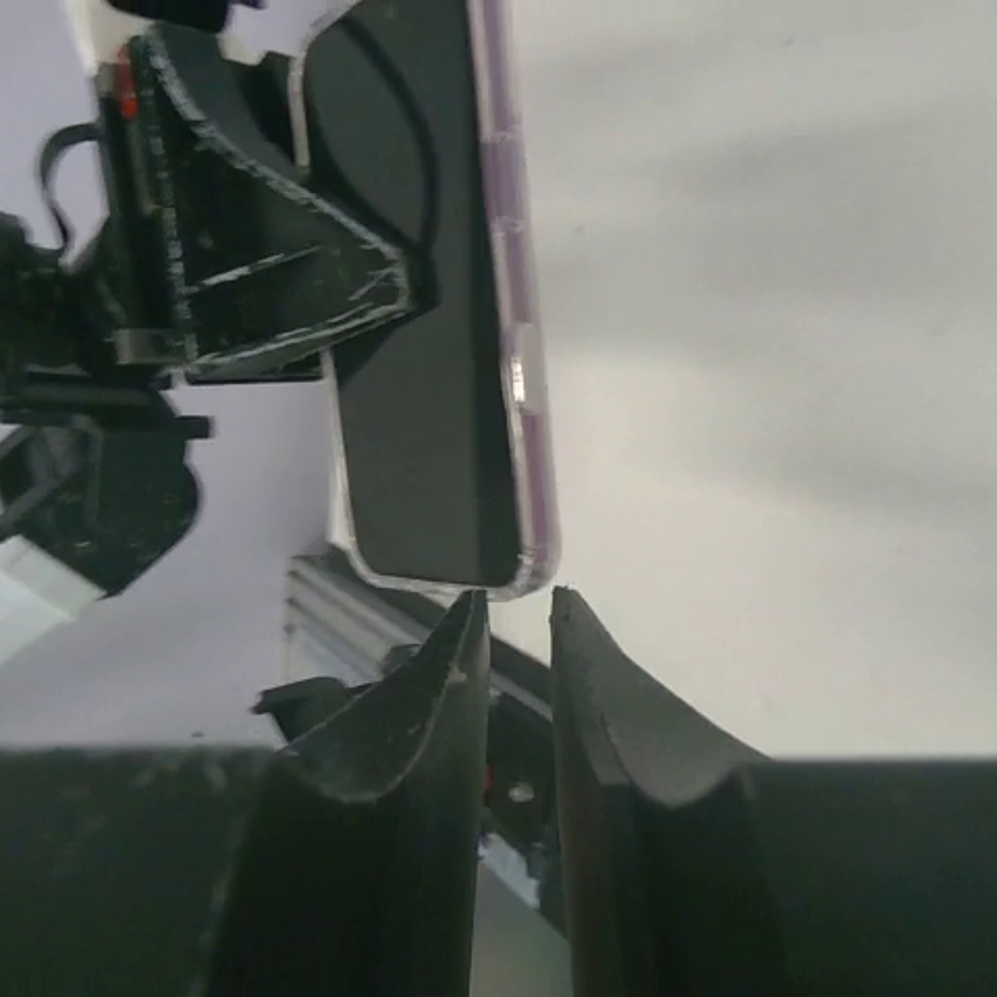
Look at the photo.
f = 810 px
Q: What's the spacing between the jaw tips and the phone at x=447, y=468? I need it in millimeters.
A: 57 mm
